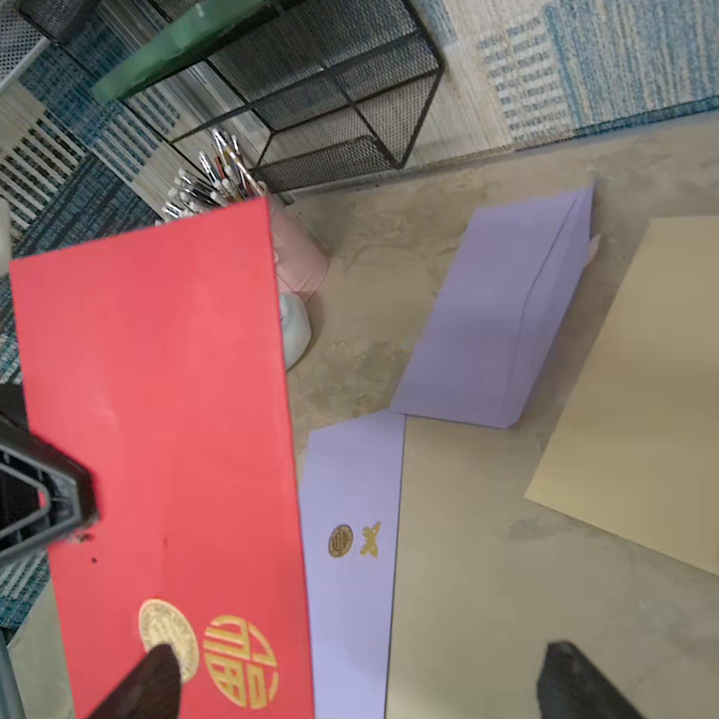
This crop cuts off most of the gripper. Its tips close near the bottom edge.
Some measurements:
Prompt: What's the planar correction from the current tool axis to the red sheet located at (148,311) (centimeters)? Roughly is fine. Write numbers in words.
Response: left: seven centimetres, up: four centimetres

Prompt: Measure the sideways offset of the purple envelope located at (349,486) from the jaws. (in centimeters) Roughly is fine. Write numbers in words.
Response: left: one centimetre

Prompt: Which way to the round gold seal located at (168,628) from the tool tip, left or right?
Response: left

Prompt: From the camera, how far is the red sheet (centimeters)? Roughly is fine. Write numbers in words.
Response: fifteen centimetres

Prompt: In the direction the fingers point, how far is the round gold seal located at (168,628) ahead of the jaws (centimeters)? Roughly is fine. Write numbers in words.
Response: five centimetres

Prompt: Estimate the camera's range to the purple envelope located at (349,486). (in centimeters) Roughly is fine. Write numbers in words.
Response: forty-two centimetres

